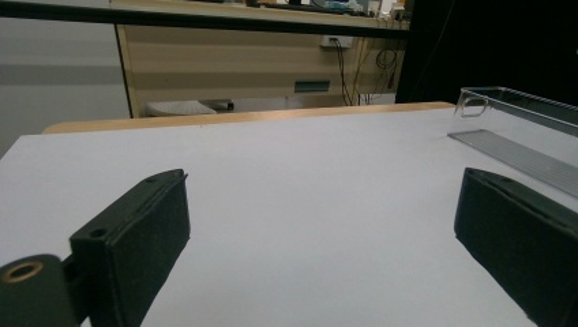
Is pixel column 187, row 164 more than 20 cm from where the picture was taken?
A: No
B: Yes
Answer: B
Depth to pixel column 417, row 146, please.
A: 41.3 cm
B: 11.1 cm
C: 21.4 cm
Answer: A
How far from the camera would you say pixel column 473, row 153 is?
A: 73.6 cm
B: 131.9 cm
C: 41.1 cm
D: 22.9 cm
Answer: C
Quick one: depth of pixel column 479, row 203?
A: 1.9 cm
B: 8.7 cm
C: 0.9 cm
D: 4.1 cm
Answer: B
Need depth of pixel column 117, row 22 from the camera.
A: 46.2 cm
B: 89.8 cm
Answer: B
